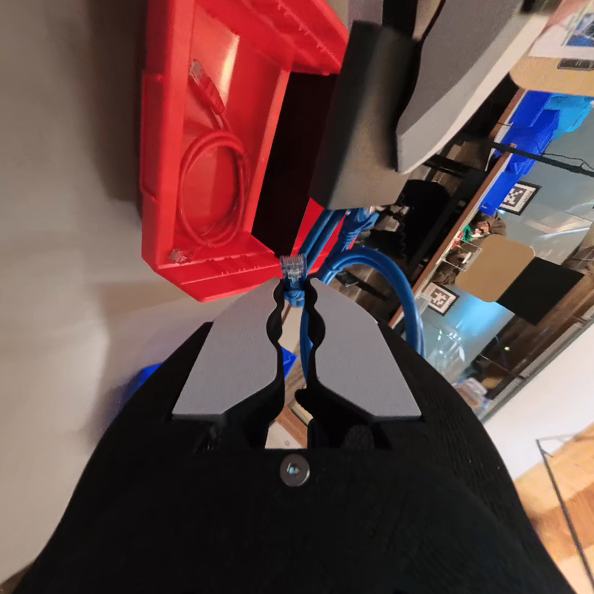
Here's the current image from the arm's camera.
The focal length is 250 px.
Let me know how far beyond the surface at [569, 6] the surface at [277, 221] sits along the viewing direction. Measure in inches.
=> Roughly 9.3 inches.
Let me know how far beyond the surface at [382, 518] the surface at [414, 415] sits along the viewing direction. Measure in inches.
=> Roughly 0.8 inches.
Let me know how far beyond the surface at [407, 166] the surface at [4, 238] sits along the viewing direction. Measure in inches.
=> Roughly 2.7 inches.
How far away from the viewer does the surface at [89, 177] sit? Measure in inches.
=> 7.6 inches, roughly.
